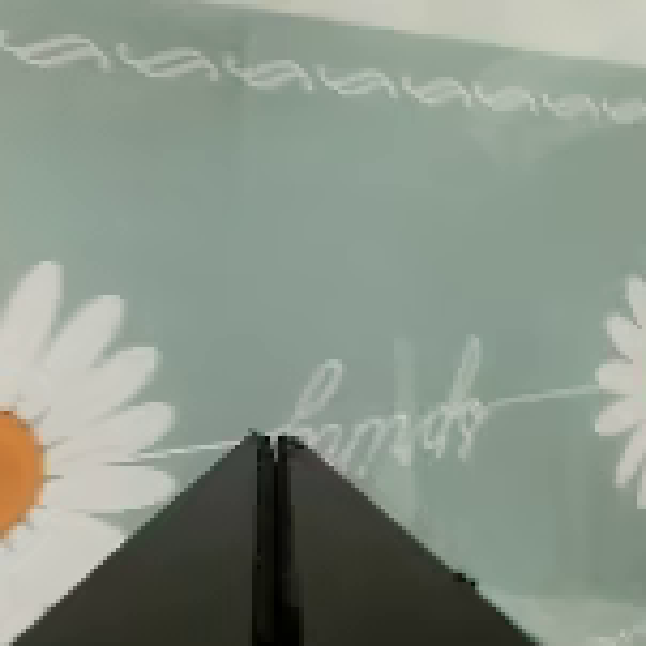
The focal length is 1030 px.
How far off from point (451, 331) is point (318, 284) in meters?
0.06

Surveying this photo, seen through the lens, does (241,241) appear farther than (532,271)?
No

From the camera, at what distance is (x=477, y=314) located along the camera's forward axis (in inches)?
14.52

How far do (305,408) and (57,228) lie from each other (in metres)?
0.10

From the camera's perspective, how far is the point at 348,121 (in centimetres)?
32.9

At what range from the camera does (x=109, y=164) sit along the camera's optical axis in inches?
11.05

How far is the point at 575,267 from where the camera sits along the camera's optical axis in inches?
15.70

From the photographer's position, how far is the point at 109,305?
0.28m

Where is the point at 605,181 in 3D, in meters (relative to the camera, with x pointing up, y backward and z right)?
(0.055, -0.406, 0.111)

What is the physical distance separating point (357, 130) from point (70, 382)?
4.87 inches

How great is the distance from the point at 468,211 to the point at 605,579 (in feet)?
0.56

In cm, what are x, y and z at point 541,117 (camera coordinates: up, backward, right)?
(7.6, -38.2, 8.1)

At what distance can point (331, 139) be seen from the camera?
0.33m

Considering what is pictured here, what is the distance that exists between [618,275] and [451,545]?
13.0cm

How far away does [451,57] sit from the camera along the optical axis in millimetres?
354

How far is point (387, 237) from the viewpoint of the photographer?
34.1 centimetres

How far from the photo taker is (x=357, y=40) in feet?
1.08

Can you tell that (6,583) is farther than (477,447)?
No

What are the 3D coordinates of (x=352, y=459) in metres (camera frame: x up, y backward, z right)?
(-0.045, -0.339, 0.010)

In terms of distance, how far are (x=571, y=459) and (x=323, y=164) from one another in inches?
6.43

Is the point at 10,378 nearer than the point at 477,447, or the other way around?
the point at 10,378
